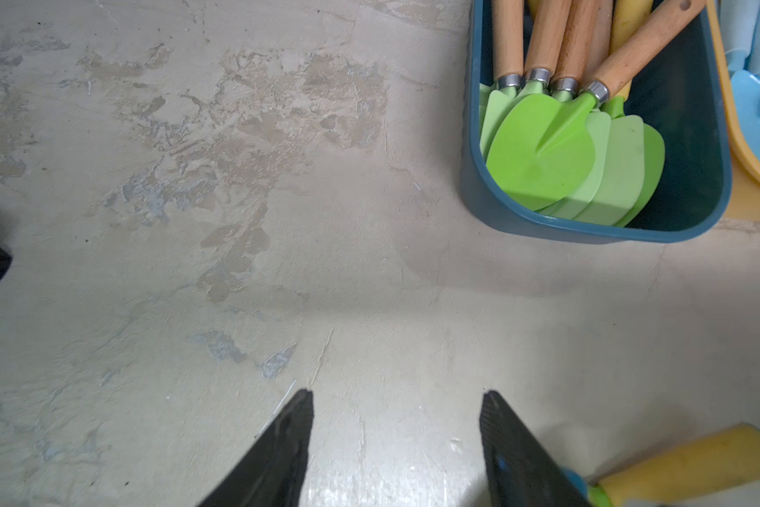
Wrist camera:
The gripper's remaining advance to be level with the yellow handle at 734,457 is 4 centimetres.
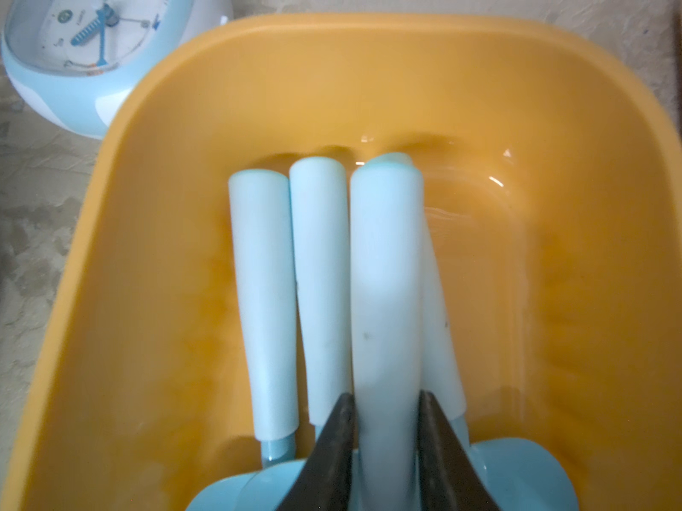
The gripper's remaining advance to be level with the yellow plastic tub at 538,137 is 6 centimetres.
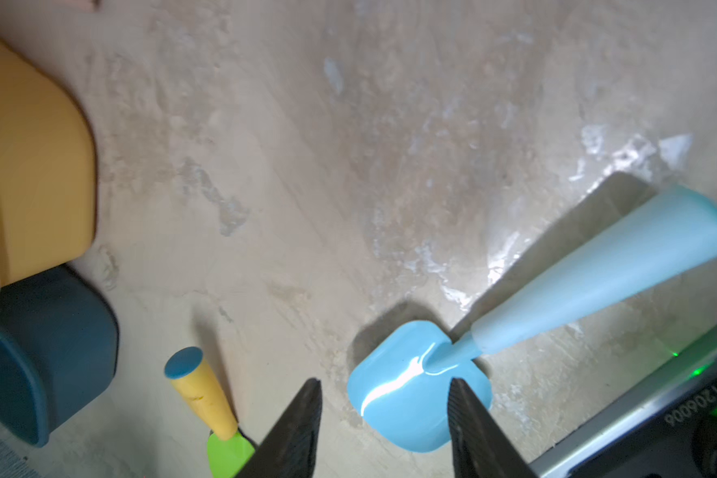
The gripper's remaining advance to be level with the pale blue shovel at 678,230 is 2 centimetres.
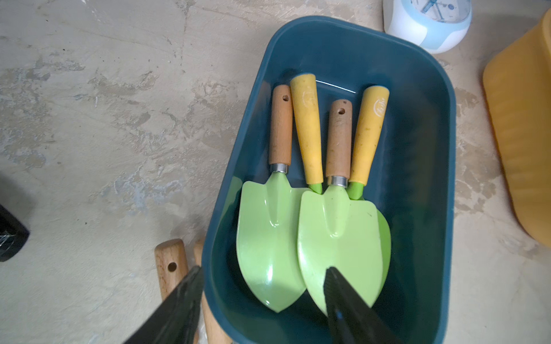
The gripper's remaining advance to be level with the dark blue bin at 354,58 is 16 centimetres.
